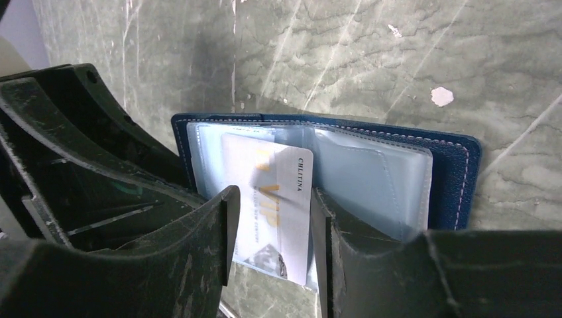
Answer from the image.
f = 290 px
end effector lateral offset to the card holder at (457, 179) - 6.7 centimetres right
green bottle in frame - False
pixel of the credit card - (265, 165)
